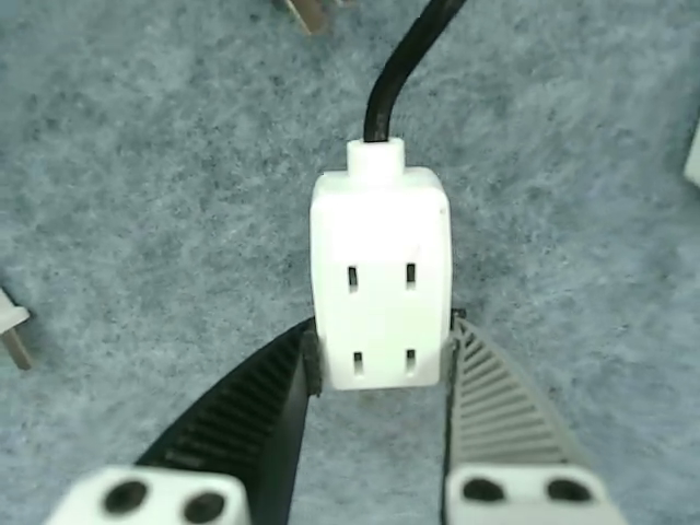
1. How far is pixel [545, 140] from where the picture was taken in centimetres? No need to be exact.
12
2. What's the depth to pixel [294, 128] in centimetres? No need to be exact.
12
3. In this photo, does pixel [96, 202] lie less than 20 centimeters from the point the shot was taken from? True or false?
True.
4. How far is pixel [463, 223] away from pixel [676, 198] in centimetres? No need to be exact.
5
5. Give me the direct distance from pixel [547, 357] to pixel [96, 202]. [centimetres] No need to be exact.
14
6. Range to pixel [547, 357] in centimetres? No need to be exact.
15
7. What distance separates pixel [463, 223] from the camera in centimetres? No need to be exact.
13
